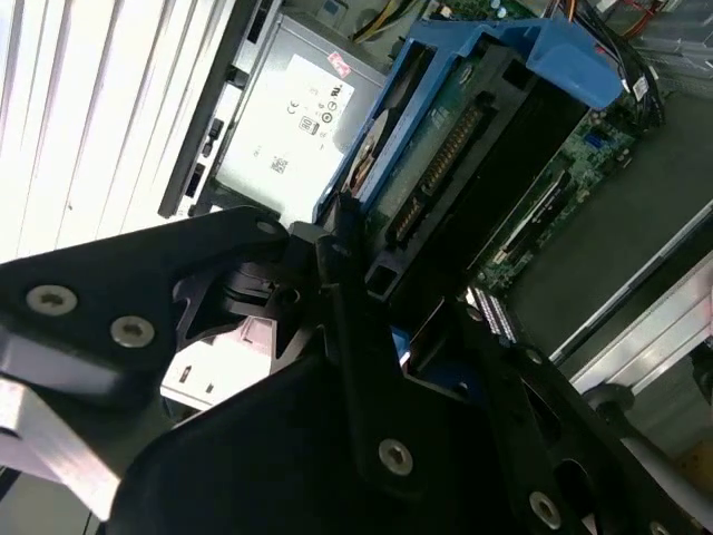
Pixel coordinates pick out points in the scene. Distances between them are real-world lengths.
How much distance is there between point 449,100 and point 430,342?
0.068 meters

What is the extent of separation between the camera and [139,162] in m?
0.471

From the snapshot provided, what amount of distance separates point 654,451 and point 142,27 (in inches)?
30.22

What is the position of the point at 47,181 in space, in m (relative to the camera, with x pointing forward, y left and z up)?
(0.484, 0.340, 0.093)

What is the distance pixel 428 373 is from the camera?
0.119m

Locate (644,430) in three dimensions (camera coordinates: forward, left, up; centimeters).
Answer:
(191.5, -127.2, -72.5)

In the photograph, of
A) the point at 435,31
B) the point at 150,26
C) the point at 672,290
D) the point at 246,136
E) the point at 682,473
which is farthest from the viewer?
the point at 682,473

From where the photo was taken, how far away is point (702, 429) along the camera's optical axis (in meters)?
1.912

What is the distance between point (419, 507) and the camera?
6.3cm

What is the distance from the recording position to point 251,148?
0.300 m

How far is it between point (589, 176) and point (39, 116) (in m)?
0.568

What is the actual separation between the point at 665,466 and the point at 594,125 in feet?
1.447

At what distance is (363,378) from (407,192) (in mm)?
65

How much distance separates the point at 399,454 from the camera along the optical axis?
65mm

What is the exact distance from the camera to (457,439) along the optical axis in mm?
78

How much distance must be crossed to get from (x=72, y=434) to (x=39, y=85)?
50.5 centimetres

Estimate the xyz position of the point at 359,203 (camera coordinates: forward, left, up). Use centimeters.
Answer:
(15.8, -0.2, 2.2)

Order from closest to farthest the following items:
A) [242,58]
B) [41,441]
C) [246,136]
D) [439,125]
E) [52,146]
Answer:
[41,441]
[439,125]
[242,58]
[246,136]
[52,146]

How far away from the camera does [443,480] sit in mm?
69

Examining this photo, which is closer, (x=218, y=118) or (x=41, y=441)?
(x=41, y=441)

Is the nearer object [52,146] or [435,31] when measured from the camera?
[435,31]

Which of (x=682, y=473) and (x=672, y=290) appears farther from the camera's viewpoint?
(x=682, y=473)

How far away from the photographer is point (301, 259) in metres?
0.117
